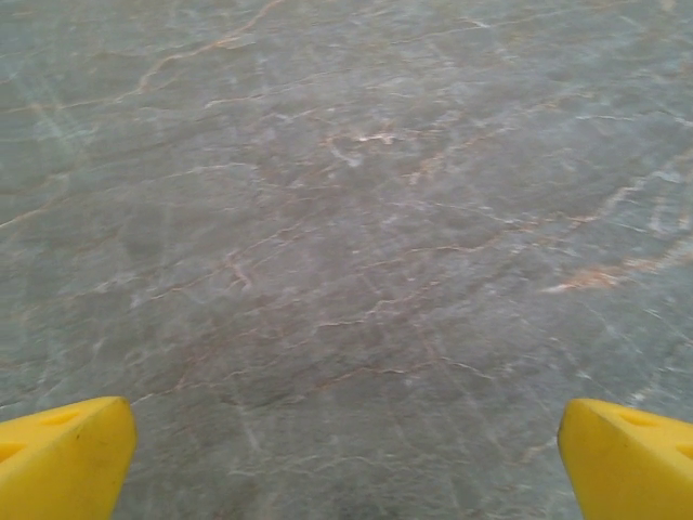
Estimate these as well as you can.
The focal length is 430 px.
The surface at 427,455 is less than 4 inches from camera, true? -> no
Range to the surface at 269,334? Roughly is fine. -> The depth of the surface at 269,334 is 7 inches.
Is it the surface at 545,463 or the surface at 244,333 that's closer to the camera? -> Looking at the surface at 545,463 and the surface at 244,333, what sits nearer the lens is the surface at 545,463.
Could you estimate how far the surface at 174,112 is from the camera? Roughly is fine. -> The depth of the surface at 174,112 is 10 inches.
For this photo, is the surface at 287,441 or the surface at 349,198 closer to the camera? -> Out of the surface at 287,441 and the surface at 349,198, closest to the camera is the surface at 287,441.
